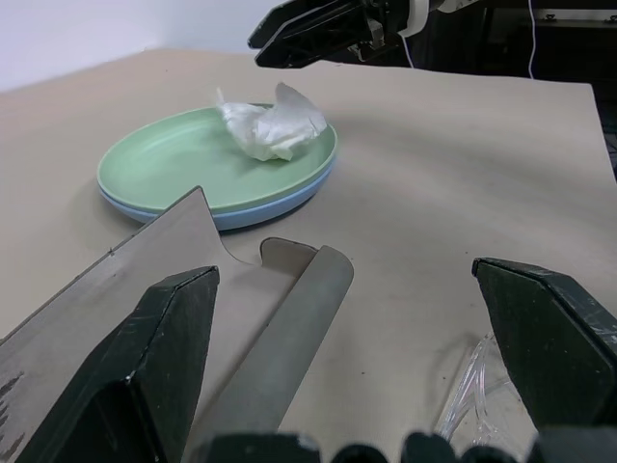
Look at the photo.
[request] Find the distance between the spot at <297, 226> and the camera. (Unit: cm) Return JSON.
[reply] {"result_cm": 26.1}
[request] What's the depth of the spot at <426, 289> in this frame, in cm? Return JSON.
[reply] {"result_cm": 21.7}
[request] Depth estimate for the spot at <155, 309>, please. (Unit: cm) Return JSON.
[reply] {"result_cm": 7.2}
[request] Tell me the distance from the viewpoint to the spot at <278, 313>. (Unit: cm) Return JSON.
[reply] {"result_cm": 17.6}
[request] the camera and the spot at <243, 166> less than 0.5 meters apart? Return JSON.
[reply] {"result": true}
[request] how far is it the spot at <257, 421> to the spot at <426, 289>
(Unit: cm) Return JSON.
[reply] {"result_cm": 12.0}
